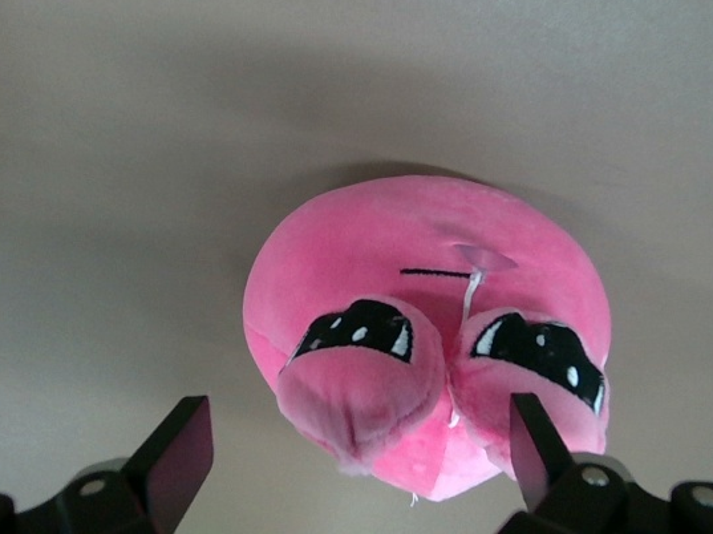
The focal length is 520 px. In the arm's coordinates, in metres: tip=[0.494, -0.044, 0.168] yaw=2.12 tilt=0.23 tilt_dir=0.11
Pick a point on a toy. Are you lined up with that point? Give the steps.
Toy: at (425, 342)
Where the gripper would land: (361, 404)
Error right in the picture ≈ 0.019 m
Error up in the picture ≈ 0.008 m
Picture right, in the arm's axes = (cos(yaw), sin(yaw)) = (cos(2.12), sin(2.12)) = (-0.522, 0.853)
Picture up, in the arm's axes = (-sin(yaw), cos(yaw)) = (-0.853, -0.522)
Move = error right * picture right + error up * picture up = 0.019 * (-0.522, 0.853) + 0.008 * (-0.853, -0.522) = (-0.017, 0.012) m
New position = tip + move = (0.494, -0.044) + (-0.017, 0.012) = (0.477, -0.032) m
Distance to move = sqrt((-0.017)^2 + 0.012^2) = 0.021 m
Lined up (within 0.02 m)? 0.021 >= 0.02, so no
